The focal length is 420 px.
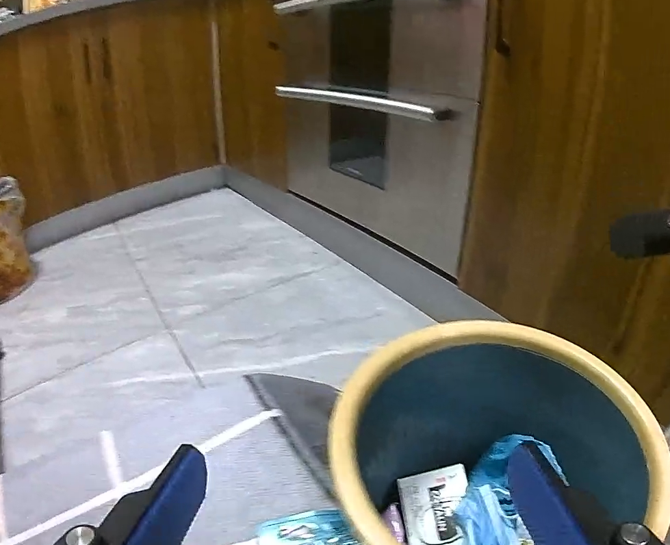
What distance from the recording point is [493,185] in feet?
1.962

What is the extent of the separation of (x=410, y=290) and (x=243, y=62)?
85.4 centimetres

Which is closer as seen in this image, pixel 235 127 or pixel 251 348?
pixel 251 348

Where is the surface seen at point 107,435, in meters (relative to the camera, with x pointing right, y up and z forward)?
(-0.190, -0.127, 0.292)

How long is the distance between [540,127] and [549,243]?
16.6 centimetres

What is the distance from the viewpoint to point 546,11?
425 mm

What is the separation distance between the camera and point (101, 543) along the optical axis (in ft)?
0.200

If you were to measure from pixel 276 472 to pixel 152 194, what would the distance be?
4.424 ft

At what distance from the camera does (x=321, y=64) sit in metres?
0.854

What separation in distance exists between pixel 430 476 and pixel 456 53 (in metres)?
0.589

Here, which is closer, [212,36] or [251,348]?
[251,348]

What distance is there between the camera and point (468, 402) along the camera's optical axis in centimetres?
38.1

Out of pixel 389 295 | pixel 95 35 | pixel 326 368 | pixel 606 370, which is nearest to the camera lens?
pixel 606 370

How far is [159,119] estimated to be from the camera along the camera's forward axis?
129.2 cm

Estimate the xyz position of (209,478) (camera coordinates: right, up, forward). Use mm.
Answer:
(-91, -142, 262)

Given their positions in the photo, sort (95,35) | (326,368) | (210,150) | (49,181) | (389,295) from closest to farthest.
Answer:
1. (326,368)
2. (389,295)
3. (95,35)
4. (49,181)
5. (210,150)

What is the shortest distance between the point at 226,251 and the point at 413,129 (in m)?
0.610

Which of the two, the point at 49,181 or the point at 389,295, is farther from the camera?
the point at 49,181

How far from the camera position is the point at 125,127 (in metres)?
1.228

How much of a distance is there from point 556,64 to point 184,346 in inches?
30.18

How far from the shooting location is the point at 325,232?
1.064 metres

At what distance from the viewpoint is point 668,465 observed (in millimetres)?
210

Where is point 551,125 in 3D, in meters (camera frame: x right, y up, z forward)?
(0.282, 0.206, 0.485)
